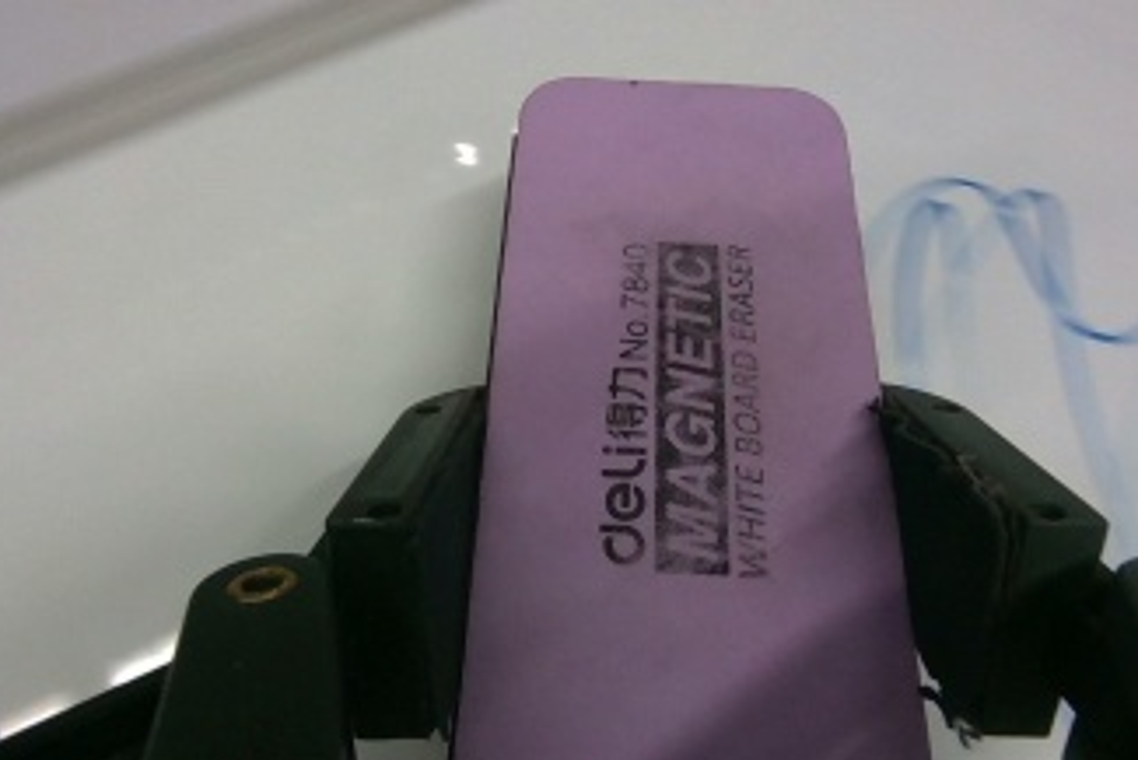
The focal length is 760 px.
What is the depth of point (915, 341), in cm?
13.4
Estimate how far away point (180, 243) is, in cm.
13.9
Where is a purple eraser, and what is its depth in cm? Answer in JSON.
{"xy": [691, 702], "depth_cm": 7.6}
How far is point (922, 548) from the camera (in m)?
0.079
